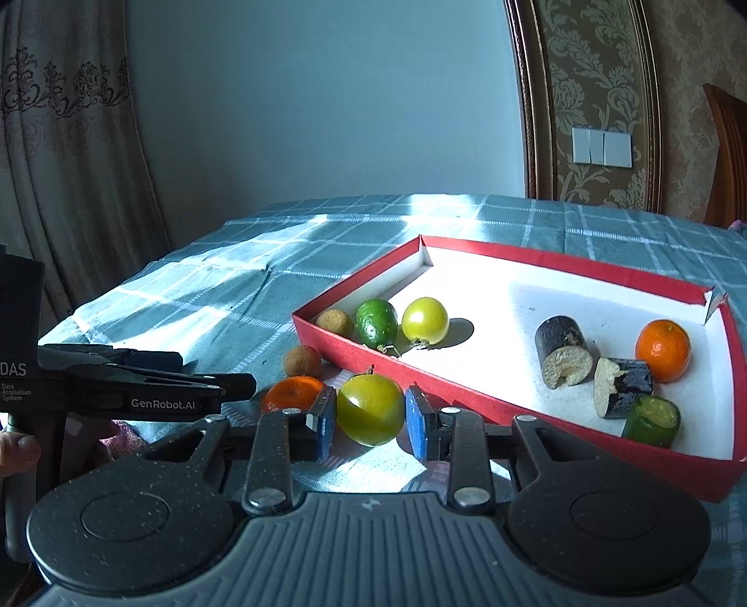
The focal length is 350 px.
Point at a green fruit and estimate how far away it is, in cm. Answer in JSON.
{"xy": [375, 322], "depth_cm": 24.8}
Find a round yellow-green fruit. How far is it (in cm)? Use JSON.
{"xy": [371, 410], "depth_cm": 13.2}
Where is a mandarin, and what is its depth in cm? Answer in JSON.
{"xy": [663, 357], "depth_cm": 16.2}
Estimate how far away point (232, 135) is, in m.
0.93
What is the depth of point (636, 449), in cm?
11.3
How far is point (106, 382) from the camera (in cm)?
12.8
